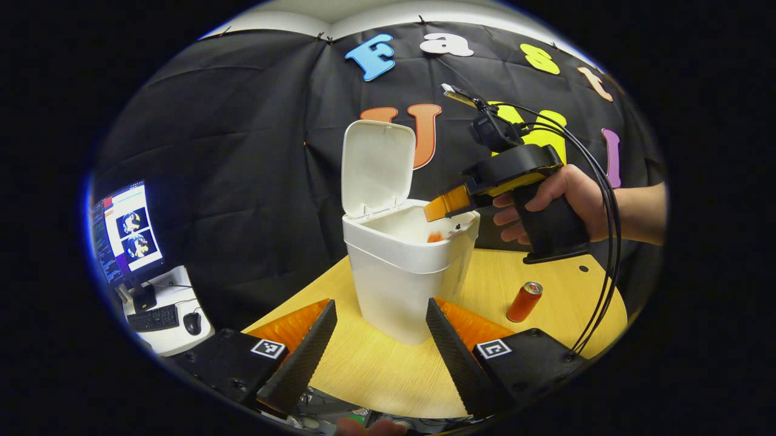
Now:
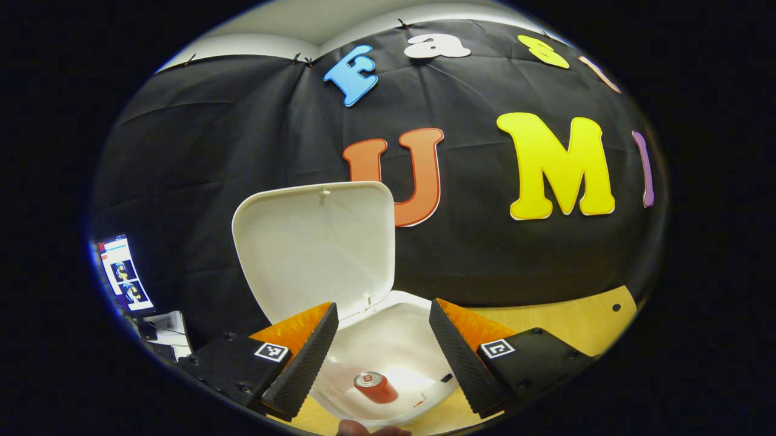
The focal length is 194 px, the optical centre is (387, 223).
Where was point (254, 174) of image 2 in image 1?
[279, 128]
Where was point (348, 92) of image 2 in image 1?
[367, 70]
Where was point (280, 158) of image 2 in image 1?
[302, 116]
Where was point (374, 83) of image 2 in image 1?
[391, 66]
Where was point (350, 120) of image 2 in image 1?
[367, 91]
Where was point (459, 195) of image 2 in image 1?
[447, 152]
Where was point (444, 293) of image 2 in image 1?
hidden
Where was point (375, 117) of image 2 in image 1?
[389, 91]
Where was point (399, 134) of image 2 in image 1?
[407, 105]
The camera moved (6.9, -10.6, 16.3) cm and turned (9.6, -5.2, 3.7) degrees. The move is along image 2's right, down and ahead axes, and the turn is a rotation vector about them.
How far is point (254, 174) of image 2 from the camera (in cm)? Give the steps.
Match in image 1: (279, 128)
Lens distortion: too large to triangulate
Depth by eye ≈ 55.4 cm
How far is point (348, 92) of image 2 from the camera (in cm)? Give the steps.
Match in image 1: (367, 70)
Lens distortion: too large to triangulate
Depth by eye ≈ 51.1 cm
